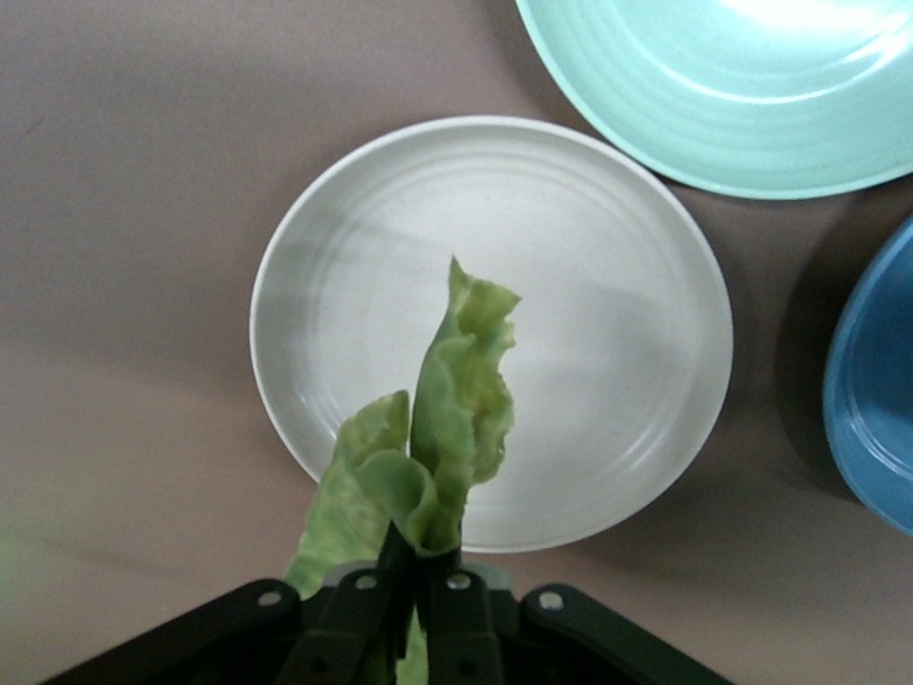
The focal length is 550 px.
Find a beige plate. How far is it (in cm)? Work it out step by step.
Position in the image: (571, 256)
Edges: (278, 225), (711, 429)
Size in the image = sqrt((711 - 278)^2 + (429 - 225)^2) = 479 px
Real size: about 19.3 cm
Depth = focal length * real size / size in the image = 550 * 19.3 / 479 = 22.2 cm
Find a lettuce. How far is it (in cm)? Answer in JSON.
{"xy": [450, 414], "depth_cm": 12.9}
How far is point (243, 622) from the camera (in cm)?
10.6
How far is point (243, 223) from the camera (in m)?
0.239
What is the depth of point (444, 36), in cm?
20.2
